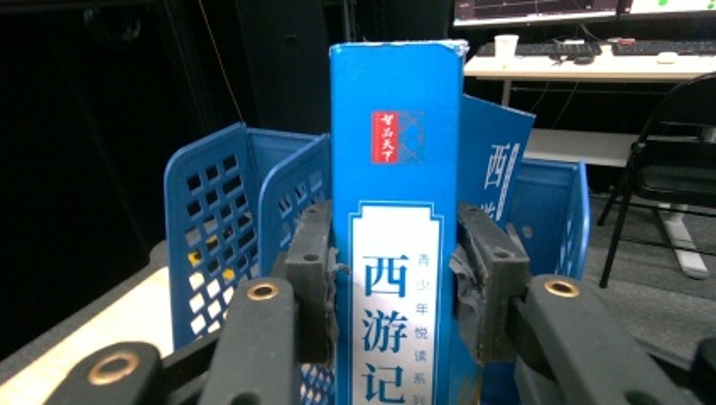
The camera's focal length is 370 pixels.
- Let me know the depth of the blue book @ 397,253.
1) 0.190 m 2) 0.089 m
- 2
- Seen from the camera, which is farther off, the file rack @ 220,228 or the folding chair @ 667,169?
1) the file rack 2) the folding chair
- 2
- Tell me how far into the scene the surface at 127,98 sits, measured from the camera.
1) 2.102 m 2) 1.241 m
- 2
